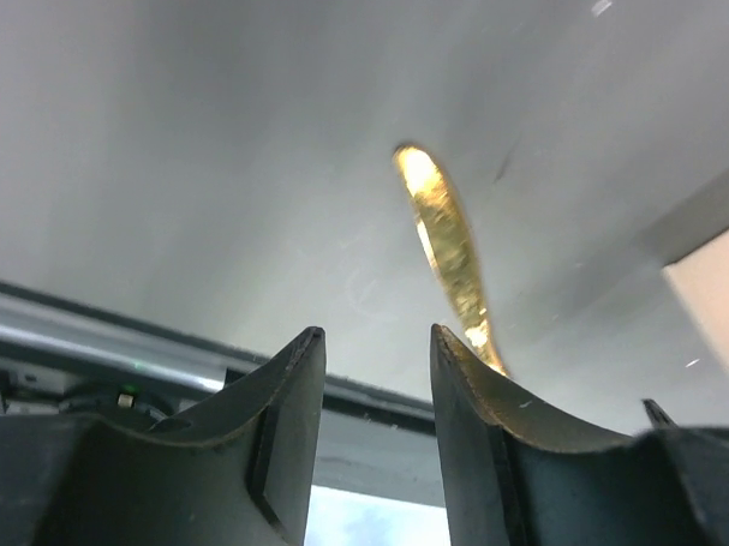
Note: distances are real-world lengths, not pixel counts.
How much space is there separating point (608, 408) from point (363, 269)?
0.236m

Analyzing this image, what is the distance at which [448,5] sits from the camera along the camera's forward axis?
0.143 m

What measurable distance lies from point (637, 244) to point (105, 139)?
232mm

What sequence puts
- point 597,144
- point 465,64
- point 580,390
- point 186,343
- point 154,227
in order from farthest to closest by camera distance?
point 580,390 → point 186,343 → point 154,227 → point 597,144 → point 465,64

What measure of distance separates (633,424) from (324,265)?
0.293 m

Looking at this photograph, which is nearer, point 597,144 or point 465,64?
point 465,64

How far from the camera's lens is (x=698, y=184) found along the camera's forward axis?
0.640ft

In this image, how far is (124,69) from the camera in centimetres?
15.3

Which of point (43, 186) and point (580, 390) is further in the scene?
point (580, 390)

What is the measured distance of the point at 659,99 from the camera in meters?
0.167

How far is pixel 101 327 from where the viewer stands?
252 millimetres

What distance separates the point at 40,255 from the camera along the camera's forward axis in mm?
211

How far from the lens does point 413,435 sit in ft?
1.158

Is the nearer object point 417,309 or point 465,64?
point 465,64

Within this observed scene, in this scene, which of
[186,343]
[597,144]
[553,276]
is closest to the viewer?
[597,144]

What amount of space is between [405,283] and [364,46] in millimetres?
116

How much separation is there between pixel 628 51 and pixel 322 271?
0.490 ft

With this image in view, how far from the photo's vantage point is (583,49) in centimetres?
15.4

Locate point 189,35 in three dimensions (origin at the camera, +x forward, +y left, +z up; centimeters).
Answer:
(14.7, 5.5, 7.4)

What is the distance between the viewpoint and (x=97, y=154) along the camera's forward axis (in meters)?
0.175

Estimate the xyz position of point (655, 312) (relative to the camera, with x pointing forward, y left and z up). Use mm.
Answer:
(258, -163, -22)

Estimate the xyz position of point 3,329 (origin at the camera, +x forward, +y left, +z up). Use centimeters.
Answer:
(24.8, 19.1, -3.0)

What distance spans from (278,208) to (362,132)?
49 mm
